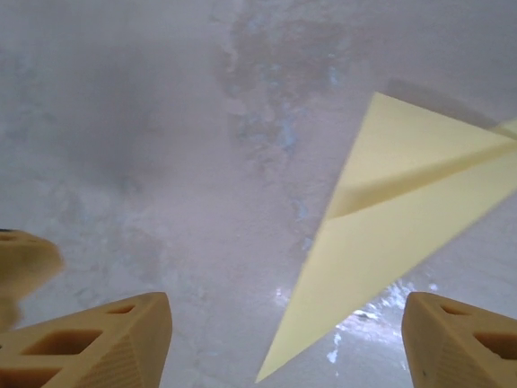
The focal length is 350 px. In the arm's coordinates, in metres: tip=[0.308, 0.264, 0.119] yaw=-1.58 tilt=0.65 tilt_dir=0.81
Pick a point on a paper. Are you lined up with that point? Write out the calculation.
Paper: at (424, 173)
Where the gripper would land, going straight down: (387, 238)
Gap right in the picture ≈ 0.019 m
Gap up in the picture ≈ 0.034 m
Picture right, in the arm's axes = (cos(yaw), sin(yaw)) = (cos(-1.58), sin(-1.58)) = (-0.009, -1.000)
Picture up, in the arm's axes = (-sin(yaw), cos(yaw)) = (1.000, -0.009)
Move = gap right × picture right + gap up × picture up = 0.019 × (-0.009, -1.000) + 0.034 × (1.000, -0.009) = (0.034, -0.019) m
Goal = tip + move = (0.308, 0.264) + (0.034, -0.019) = (0.342, 0.245) m
Distance to move = √(0.034² + (-0.019)²) = 0.039 m
Lined up (within 0.02 m)? 0.039 ≥ 0.02, so no
